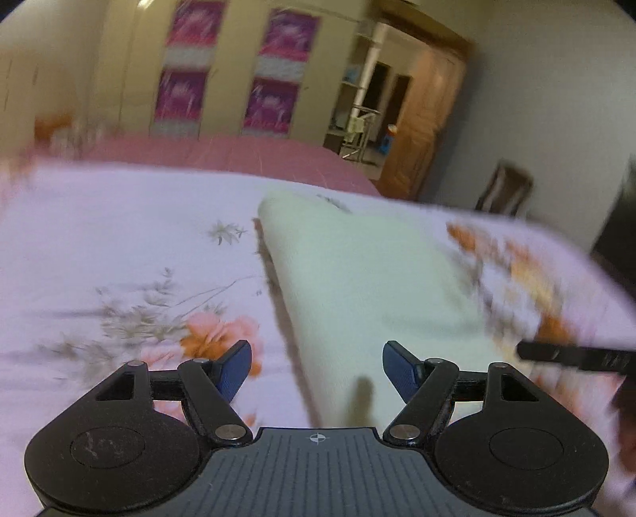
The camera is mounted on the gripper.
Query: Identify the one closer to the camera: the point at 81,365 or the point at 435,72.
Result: The point at 81,365.
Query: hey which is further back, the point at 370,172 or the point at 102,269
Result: The point at 370,172.
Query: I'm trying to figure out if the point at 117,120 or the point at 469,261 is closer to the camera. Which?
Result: The point at 469,261.
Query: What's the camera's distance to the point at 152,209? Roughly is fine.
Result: 291mm.
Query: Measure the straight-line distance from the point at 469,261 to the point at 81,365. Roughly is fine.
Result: 492mm.
